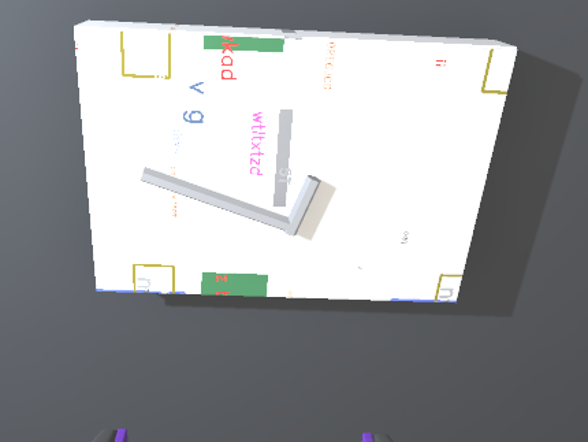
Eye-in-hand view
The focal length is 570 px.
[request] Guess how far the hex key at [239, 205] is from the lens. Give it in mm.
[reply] Maybe 248 millimeters.
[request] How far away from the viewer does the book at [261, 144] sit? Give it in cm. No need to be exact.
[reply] It's roughly 24 centimeters from the lens.
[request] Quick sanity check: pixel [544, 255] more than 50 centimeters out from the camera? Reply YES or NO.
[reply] NO
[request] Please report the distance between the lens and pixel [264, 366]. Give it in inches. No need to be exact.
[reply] That's 13 inches.
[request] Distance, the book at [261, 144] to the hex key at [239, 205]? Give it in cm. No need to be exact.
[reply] That's roughly 3 centimeters.
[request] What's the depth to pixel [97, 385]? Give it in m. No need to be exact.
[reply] About 0.32 meters.
